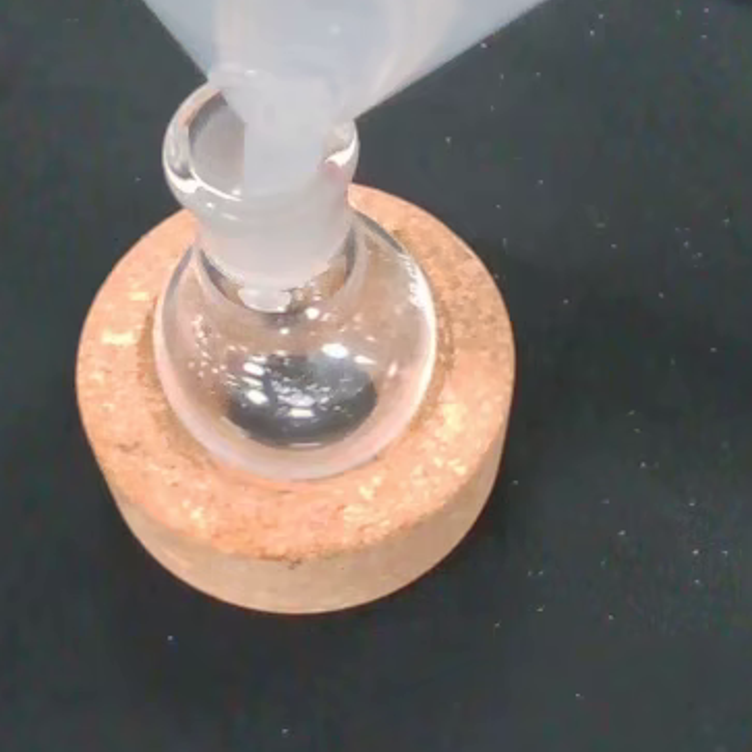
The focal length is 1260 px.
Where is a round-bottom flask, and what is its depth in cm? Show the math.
Location: (295, 317)
Edges: (173, 279), (430, 293)
Size in the image = sqrt((430 - 173)**2 + (293 - 279)**2) = 257 px
Actual size ~ 4.5 cm
Depth = focal length * actual size / size in the image = 1260 * 4.5 / 257 = 22.1 cm
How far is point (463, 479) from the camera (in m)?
0.214
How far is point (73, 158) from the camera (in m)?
0.285
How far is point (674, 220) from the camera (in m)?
0.276
